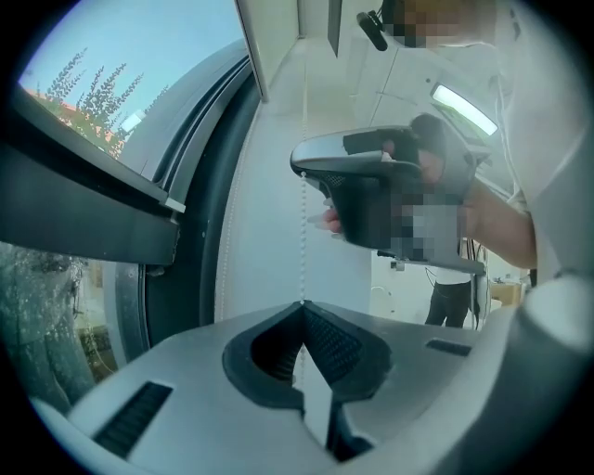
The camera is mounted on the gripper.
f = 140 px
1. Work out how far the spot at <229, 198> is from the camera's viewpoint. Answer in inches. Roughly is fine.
about 8in
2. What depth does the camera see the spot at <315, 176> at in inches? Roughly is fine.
about 5in
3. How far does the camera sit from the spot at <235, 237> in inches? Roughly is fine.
about 8in
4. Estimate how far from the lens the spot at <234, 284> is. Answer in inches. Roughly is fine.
about 7in
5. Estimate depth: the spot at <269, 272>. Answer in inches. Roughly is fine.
about 7in
